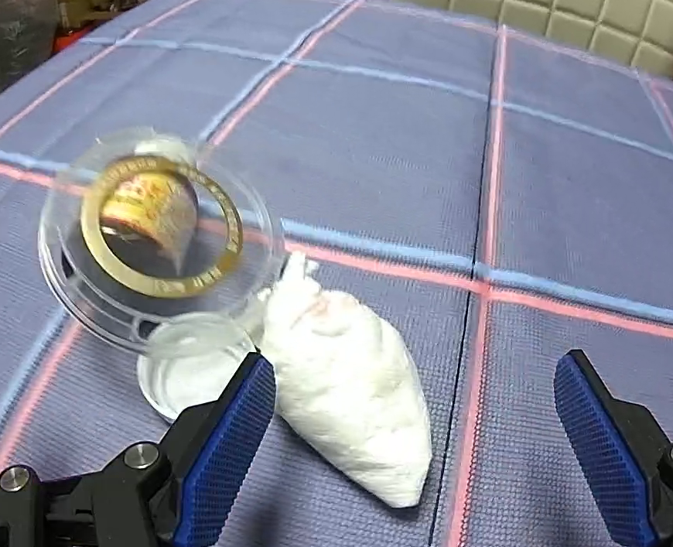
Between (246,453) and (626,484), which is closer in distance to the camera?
(626,484)

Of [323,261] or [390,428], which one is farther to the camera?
[323,261]

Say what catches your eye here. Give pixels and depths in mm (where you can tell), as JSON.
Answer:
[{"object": "tipped clear plastic container", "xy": [162, 236]}, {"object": "small clear round lid", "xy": [185, 367]}, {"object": "crumpled white tissue", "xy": [355, 391], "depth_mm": 129}, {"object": "purple checked tablecloth", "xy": [572, 182], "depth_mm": 243}]

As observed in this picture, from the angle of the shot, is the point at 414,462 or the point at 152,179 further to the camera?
the point at 152,179

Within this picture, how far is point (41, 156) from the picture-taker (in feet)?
0.765

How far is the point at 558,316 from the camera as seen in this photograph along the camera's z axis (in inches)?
7.07

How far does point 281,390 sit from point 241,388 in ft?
0.108

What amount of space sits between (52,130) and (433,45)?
0.974ft

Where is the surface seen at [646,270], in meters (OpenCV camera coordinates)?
(0.151, 0.000, 0.199)

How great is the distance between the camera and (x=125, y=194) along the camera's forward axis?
149mm

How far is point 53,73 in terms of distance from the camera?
30.4 cm

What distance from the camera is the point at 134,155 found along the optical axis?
0.160m

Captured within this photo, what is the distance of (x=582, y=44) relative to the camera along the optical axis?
19.40 inches

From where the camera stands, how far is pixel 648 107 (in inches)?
12.99

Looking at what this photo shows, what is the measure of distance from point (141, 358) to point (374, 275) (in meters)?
0.095

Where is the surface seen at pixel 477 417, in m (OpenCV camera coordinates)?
(0.046, 0.049, 0.151)

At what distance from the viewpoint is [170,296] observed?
140mm

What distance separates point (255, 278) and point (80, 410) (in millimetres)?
79
